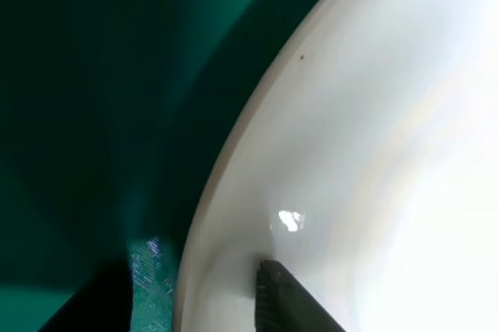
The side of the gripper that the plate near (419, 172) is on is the right.
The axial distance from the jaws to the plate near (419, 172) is one centimetre.
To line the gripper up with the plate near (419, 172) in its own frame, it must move two centimetres up.
